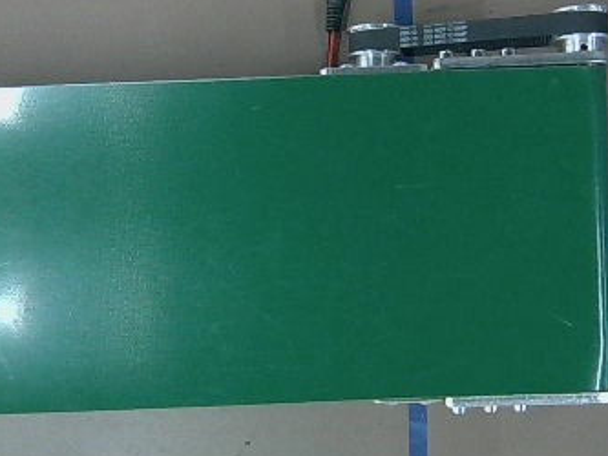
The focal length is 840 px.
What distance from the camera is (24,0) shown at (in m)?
0.462

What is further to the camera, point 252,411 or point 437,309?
point 252,411

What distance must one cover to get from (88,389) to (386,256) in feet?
0.484

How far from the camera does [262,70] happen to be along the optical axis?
0.452 metres

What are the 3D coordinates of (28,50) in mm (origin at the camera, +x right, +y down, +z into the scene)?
(-145, -94, 462)

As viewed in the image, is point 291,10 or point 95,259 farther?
point 291,10

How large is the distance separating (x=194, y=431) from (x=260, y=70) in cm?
19.7

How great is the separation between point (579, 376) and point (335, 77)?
0.175 m

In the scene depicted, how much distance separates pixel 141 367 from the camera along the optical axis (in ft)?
1.283

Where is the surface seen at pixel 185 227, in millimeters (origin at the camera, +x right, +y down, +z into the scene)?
(-53, 0, 390)

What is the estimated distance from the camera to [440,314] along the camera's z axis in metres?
0.379

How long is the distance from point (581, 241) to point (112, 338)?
0.713 feet

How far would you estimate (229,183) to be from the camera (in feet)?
1.271

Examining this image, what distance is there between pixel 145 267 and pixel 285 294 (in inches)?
2.56

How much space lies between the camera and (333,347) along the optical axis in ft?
1.257

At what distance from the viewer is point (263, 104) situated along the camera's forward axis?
38.5 cm

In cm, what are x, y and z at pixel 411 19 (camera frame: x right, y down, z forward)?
(5.7, -11.1, 44.5)

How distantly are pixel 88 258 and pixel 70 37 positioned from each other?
13.5 centimetres

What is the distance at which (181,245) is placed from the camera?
390mm

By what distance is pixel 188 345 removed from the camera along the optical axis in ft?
1.277
